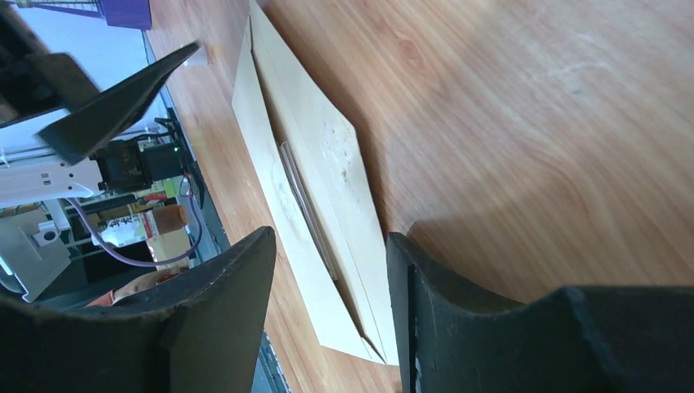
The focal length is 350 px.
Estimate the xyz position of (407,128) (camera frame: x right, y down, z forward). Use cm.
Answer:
(2.4, -2.4, 12.9)

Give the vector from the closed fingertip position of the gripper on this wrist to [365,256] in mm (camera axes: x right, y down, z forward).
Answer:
(17, 14, 30)

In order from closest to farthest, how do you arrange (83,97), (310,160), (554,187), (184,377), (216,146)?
1. (184,377)
2. (554,187)
3. (310,160)
4. (83,97)
5. (216,146)

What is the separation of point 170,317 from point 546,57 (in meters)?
0.098

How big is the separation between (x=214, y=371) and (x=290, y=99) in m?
0.155

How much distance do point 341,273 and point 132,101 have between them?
165mm

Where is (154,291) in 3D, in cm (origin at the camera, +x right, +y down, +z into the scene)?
(-4.6, 2.4, 8.5)

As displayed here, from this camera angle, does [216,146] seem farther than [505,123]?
Yes

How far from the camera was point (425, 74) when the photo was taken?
11.6cm

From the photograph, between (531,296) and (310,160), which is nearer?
(531,296)

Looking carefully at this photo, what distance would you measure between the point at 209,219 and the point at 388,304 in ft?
1.630

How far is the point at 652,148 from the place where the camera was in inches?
2.76

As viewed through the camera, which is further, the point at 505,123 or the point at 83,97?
the point at 83,97

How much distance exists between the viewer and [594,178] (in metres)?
0.081

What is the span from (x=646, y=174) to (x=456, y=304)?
4.8cm

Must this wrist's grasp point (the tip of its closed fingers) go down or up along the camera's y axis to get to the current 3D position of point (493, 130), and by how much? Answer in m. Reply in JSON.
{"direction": "up", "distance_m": 0.036}

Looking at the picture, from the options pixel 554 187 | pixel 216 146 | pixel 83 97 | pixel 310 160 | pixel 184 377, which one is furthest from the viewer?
pixel 216 146

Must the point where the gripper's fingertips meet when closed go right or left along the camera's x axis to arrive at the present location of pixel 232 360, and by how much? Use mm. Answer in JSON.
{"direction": "left", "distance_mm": 23}

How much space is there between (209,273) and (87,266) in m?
4.843

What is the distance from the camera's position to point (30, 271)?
81.0 centimetres

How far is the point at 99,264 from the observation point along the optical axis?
3.971 metres

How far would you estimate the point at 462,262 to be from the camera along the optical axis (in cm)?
12.4

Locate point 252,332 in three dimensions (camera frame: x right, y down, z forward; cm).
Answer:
(-2.9, 4.4, 11.0)

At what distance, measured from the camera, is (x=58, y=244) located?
3.271 ft

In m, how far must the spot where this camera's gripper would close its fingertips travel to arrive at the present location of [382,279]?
0.040

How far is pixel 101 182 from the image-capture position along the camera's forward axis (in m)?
0.532

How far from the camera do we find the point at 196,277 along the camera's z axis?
0.093 m
